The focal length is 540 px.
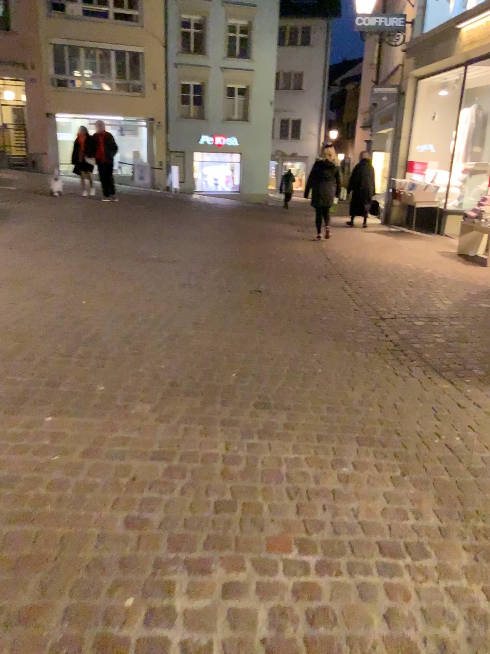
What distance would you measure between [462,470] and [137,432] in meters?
1.48

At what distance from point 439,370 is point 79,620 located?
281 centimetres

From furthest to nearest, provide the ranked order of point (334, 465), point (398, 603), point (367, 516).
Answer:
point (334, 465), point (367, 516), point (398, 603)

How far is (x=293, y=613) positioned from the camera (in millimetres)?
1575

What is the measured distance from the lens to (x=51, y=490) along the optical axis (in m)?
2.07

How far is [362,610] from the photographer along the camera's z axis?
5.26 feet

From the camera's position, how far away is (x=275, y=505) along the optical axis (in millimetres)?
2082

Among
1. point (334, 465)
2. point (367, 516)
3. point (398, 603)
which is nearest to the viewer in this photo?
point (398, 603)

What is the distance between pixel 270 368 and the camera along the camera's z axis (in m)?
3.44

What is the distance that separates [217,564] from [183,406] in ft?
3.80

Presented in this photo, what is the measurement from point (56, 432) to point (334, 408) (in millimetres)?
1428

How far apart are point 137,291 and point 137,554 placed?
3157 millimetres

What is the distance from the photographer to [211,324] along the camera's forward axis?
414 cm

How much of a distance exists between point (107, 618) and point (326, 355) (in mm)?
2496

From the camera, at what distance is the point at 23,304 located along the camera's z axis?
4.12 meters

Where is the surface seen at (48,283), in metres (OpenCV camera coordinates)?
(-1.66, -0.31, 4.61)

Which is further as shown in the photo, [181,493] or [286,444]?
[286,444]

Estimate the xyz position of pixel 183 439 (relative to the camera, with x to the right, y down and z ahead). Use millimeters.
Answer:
(-278, 552, 2508)

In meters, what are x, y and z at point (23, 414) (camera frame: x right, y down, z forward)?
(-1.07, 0.46, 2.63)

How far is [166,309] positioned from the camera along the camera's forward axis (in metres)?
4.38

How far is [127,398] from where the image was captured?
9.45 ft

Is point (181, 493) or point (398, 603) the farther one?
point (181, 493)

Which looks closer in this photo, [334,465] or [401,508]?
[401,508]
